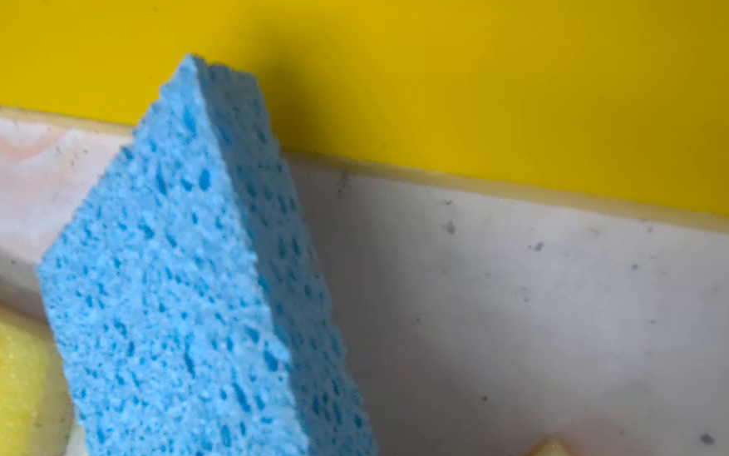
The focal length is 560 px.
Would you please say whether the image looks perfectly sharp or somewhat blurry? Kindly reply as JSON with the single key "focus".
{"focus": "somewhat blurry"}

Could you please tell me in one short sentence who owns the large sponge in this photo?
I'm sorry, but the photo can't tell me who owns the sponge.

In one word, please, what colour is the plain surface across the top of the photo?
Yellow

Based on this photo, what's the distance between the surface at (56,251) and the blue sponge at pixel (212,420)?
My estimate is 5.8 cm.

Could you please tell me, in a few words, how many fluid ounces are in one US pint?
16 US fluid ounces

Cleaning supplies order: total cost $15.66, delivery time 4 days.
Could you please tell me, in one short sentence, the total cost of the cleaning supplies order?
The total cost of the order is $15.66.

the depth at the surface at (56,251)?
It's roughly 12.6 cm from the lens.

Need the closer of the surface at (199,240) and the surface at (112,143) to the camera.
Going with the surface at (199,240).

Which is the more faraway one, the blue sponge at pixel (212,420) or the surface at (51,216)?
The surface at (51,216) lies farther out.

